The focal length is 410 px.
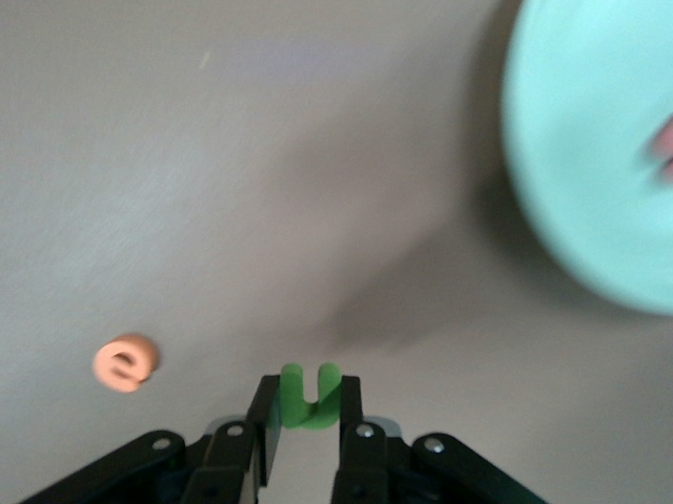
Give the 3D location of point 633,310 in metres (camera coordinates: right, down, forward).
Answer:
(0.152, 0.029, 0.208)

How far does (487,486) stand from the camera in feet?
0.308

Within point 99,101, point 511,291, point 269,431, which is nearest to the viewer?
point 269,431

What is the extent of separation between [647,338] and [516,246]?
3.57 inches

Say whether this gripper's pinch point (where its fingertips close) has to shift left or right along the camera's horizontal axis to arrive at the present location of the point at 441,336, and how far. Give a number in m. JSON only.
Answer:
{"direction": "right", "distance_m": 0.063}

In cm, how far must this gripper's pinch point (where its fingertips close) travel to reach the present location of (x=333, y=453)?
7.4

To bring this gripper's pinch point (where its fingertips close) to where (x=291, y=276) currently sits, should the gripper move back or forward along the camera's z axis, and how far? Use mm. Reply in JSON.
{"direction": "forward", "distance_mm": 33}

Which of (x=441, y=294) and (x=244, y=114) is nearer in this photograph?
(x=244, y=114)

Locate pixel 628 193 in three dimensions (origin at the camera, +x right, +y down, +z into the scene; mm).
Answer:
(136, -28, 190)

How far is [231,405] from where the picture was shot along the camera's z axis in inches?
8.26

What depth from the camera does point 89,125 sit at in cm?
17.8

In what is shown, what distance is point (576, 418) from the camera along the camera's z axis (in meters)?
0.221

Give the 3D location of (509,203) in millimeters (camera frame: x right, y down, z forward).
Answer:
(81, -24, 193)

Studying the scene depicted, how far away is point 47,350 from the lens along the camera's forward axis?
0.199m

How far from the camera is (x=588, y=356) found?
0.213 meters

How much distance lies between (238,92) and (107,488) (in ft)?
0.497

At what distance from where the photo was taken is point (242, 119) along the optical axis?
18.0 cm

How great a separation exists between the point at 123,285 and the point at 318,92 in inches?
5.05

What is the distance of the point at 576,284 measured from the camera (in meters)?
0.204

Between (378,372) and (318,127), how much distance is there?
0.124 metres

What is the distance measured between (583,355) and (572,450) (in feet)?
0.191

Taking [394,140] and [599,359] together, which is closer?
[394,140]

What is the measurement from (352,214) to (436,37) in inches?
3.38

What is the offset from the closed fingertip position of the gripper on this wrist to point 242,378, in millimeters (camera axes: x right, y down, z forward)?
(-38, 4, 43)

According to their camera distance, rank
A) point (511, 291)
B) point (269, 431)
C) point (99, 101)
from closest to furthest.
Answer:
point (269, 431), point (99, 101), point (511, 291)

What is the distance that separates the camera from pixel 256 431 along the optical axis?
12.1cm
